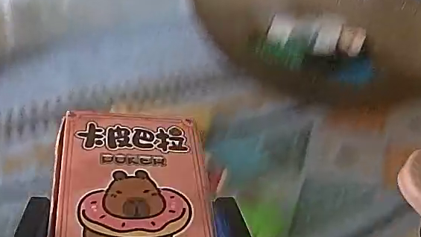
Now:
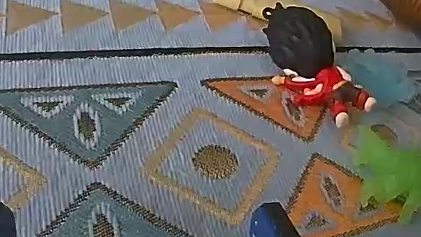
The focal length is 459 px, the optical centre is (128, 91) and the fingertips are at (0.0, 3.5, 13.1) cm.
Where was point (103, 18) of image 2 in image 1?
[31, 159]
